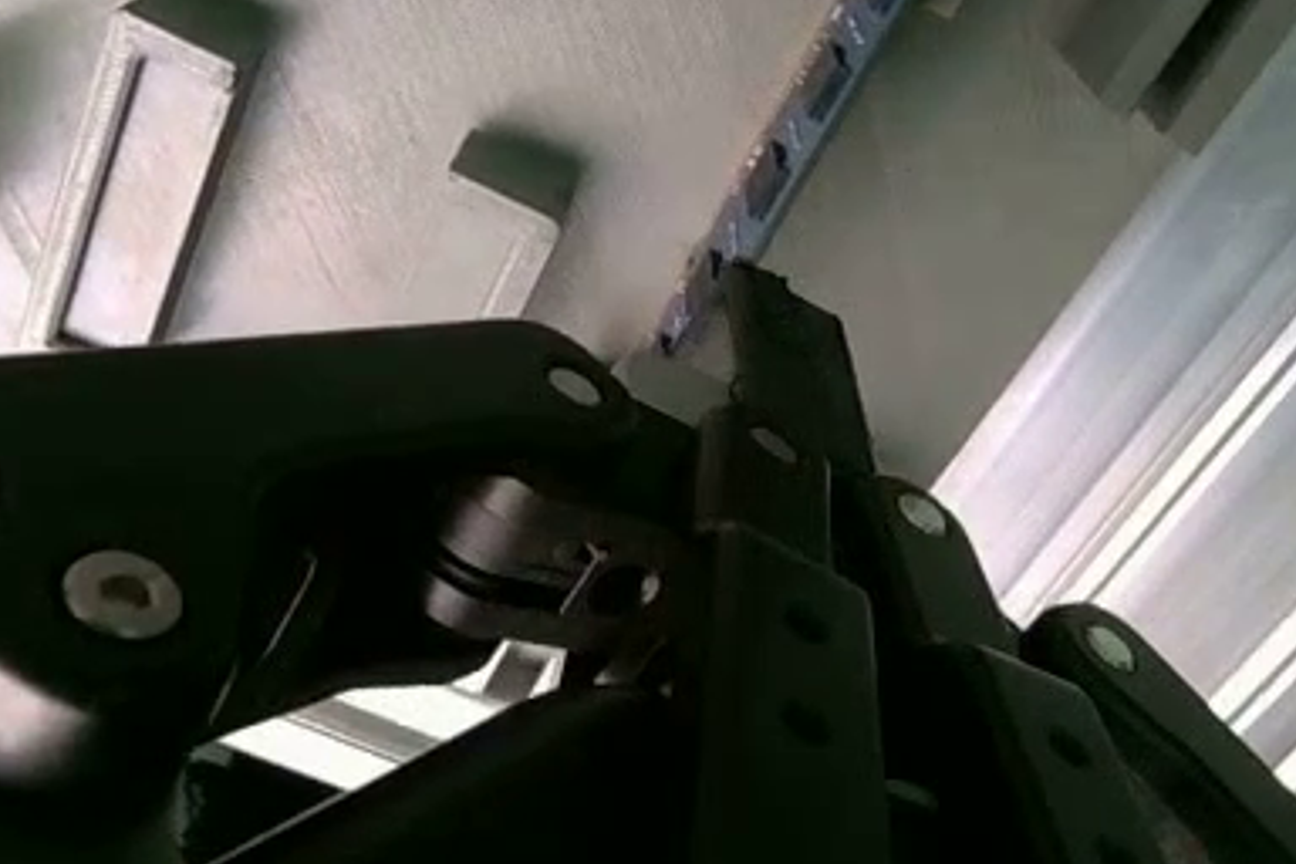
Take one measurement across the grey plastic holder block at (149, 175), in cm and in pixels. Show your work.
True size ≈ 1.8 cm
Endpoints: (75, 150), (209, 195)
Size in pixels = √((209 - 75)² + (195 - 150)²) = 141 px
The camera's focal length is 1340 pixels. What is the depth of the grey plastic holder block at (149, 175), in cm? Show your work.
Depth = focal length × true size / size in pixels = 1340 × 1.8 / 141 = 17.1 cm
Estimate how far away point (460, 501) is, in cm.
11.0
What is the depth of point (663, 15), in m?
0.180
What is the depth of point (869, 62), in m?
0.159
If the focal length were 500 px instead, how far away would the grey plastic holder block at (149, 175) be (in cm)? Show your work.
Depth = focal length × true size / size in pixels = 500 × 1.8 / 141 = 6.4 cm
